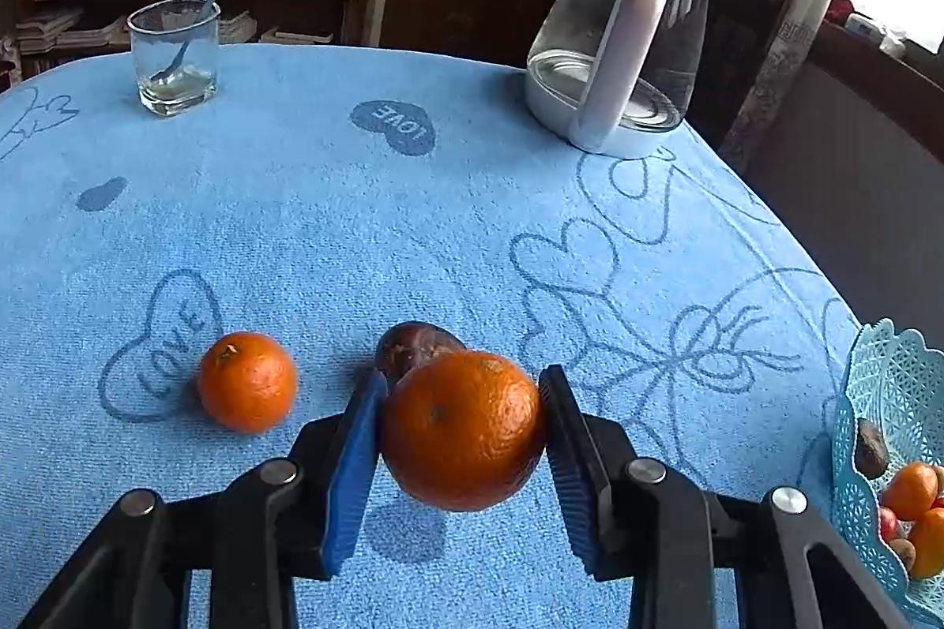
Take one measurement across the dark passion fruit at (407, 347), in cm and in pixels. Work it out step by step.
Actual size ≈ 3.2 cm
Endpoints: (375, 363), (445, 330)
Apparent size = sqrt((445 - 375)^2 + (363 - 330)^2) = 77 px
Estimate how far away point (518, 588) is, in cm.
14.6
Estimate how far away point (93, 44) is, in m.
1.374
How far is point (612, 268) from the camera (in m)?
0.283
